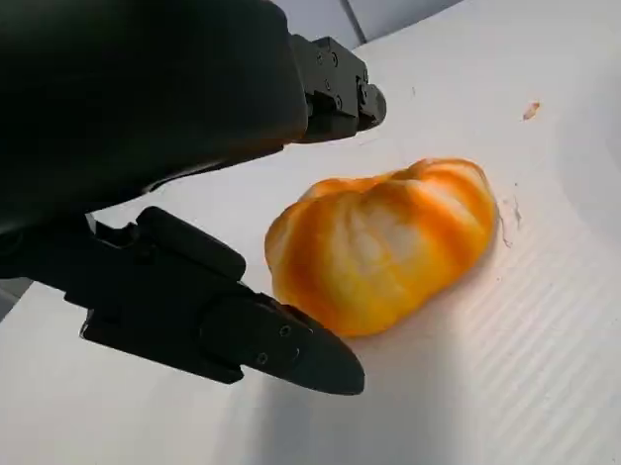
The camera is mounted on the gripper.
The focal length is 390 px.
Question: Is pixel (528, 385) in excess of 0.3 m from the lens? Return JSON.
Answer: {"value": false}

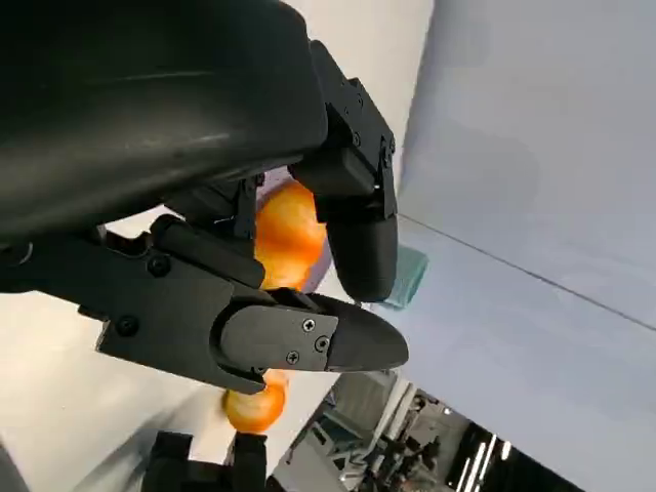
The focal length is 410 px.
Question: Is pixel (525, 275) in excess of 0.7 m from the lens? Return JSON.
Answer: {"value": false}

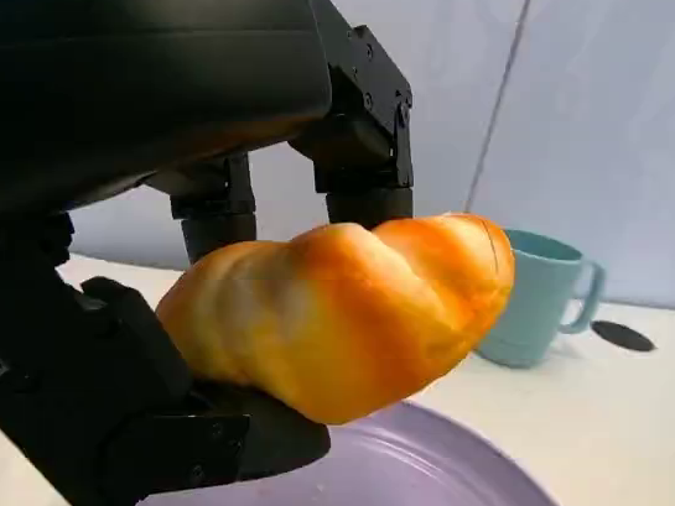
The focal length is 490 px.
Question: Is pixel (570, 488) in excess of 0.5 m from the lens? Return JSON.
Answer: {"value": false}

